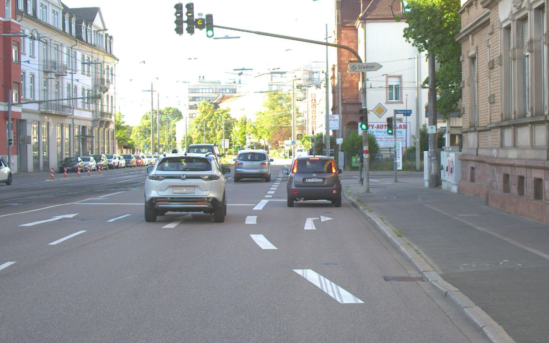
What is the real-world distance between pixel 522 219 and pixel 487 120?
10.3m

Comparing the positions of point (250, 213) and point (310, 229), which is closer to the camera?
point (310, 229)

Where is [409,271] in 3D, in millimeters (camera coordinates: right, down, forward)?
(1746, 1283, 13110)

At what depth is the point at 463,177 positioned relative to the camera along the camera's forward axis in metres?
34.3

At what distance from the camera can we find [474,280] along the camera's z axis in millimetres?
11822

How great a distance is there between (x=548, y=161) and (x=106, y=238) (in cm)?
866

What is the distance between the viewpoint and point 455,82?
3925cm

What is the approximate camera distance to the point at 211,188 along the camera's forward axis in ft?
71.0

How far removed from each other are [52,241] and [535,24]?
1168 centimetres

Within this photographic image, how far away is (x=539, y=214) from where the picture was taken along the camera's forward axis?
2055 centimetres

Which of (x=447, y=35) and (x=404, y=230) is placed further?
(x=447, y=35)

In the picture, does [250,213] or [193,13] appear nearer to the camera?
[250,213]

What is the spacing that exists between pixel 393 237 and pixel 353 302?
8321mm

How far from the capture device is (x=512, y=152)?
23.7m

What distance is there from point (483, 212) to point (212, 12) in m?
16.5

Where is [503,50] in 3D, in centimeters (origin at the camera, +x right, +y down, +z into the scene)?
(565, -296, 2508)

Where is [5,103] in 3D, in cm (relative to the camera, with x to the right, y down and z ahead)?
(-2107, -529, 7948)

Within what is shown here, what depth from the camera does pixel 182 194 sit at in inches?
849

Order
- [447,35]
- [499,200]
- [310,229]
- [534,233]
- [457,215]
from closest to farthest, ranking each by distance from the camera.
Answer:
[534,233] < [310,229] < [457,215] < [499,200] < [447,35]

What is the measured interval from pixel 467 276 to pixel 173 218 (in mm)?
11662

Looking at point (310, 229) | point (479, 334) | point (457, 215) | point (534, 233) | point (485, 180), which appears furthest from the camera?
point (485, 180)

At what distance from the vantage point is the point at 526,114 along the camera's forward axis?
73.8 ft

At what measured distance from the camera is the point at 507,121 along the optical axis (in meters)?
24.0
